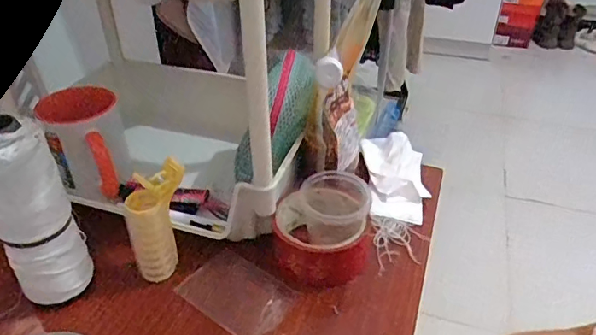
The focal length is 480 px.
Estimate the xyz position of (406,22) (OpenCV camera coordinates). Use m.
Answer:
(0.323, -0.430, 1.438)

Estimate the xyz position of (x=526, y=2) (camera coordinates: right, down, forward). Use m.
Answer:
(1.176, -0.851, 2.495)

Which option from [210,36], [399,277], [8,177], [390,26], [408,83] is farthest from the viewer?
[408,83]

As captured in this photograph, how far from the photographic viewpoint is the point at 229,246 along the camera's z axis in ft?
1.550

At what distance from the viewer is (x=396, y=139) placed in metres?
0.580

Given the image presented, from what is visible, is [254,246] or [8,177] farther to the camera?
[254,246]

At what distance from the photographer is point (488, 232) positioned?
1.713 meters

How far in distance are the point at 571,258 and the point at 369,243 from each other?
150.8 cm

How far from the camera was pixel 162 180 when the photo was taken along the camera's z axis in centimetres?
40.2

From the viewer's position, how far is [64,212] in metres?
0.378

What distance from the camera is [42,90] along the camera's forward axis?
1.815 feet

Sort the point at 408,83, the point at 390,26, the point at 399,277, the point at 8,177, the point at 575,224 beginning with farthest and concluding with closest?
the point at 408,83 → the point at 575,224 → the point at 390,26 → the point at 399,277 → the point at 8,177

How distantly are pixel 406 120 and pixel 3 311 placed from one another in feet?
6.373

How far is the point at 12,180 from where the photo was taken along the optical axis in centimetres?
33.6

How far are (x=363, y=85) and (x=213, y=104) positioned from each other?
155.4 centimetres

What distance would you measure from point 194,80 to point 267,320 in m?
0.331

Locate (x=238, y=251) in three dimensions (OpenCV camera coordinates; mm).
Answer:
(-57, 81, 468)

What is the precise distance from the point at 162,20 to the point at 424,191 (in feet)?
1.211

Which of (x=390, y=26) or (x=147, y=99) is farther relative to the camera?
(x=390, y=26)

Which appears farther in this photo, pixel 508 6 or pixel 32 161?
pixel 508 6

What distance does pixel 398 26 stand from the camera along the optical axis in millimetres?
1449

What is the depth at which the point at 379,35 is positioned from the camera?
4.879 ft

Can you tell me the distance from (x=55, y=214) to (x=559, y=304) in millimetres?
1783
